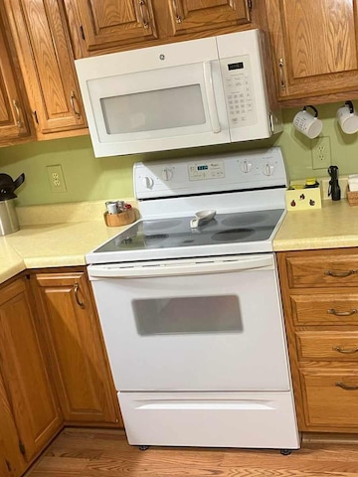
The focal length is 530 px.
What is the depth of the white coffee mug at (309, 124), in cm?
224.4
